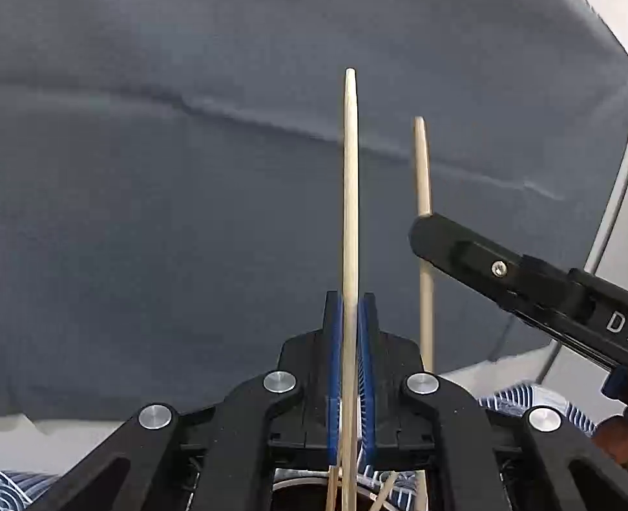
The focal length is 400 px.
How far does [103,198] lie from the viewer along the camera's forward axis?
9.94 inches

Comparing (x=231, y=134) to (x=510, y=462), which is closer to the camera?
(x=510, y=462)

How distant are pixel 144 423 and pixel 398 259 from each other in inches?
14.28

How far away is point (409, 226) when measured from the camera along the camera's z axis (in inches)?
15.54

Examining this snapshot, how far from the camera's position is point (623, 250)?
67.6cm

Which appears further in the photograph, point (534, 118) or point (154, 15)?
point (534, 118)

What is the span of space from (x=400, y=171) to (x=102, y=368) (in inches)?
13.03

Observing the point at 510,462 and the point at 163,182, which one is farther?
the point at 163,182

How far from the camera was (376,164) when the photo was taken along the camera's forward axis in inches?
13.50

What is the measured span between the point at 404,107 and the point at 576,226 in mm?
480

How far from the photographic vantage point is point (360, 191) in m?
0.348

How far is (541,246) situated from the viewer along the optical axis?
552 mm

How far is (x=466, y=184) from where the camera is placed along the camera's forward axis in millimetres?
409

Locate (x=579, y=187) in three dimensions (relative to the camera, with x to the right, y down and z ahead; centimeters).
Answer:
(44.4, -10.3, 55.1)

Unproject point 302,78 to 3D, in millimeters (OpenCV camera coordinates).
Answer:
(-11, -132, 277)

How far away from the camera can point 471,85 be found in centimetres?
35.2

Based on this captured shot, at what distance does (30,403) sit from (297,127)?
14.19 inches

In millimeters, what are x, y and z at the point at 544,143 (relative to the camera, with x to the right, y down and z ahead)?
(307, -143, 451)

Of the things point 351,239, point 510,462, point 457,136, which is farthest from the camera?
point 457,136

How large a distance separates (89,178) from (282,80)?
15.7 cm

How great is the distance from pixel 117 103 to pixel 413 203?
0.930 feet

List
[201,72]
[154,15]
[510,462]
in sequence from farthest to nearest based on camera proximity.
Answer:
[201,72] > [154,15] > [510,462]

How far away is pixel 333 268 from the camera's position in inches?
14.76
